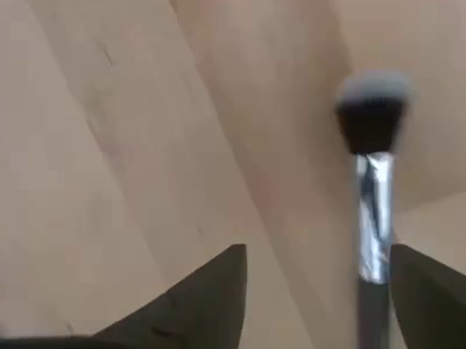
Please check if the fingers are aligned to the small brush at (375, 91) within 3 centimetres. (yes/no)
Answer: No.
